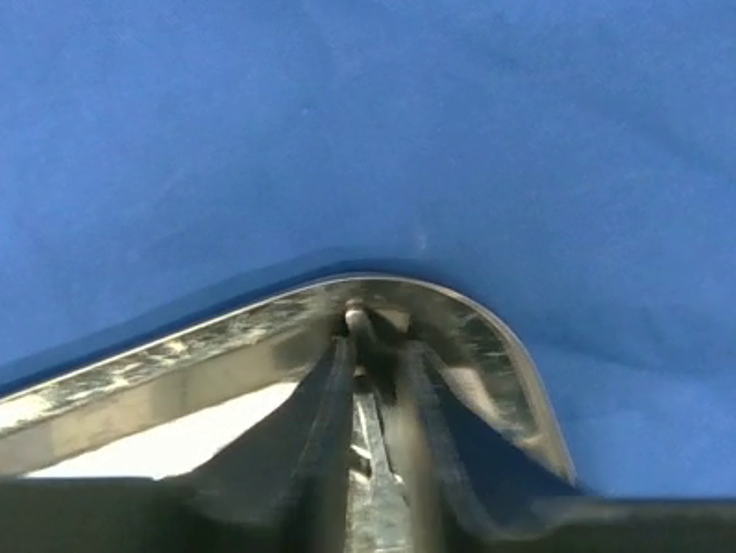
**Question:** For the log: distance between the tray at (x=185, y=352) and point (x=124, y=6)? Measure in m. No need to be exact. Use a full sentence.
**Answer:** Going straight from the tray at (x=185, y=352) to point (x=124, y=6) covers 0.07 meters.

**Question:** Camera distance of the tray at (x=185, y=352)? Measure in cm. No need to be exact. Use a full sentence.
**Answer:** From the lens, the tray at (x=185, y=352) is about 15 centimeters away.

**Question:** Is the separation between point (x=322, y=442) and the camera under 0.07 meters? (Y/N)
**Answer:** N

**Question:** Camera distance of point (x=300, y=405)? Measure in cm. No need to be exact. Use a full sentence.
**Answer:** Point (x=300, y=405) lies at roughly 11 centimeters from the camera.

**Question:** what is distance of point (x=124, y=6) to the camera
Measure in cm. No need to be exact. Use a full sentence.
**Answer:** Along the camera's viewing axis, point (x=124, y=6) is 13 centimeters out.

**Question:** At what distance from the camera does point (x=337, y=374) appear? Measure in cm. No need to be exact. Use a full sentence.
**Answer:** The depth of point (x=337, y=374) is 12 centimeters.

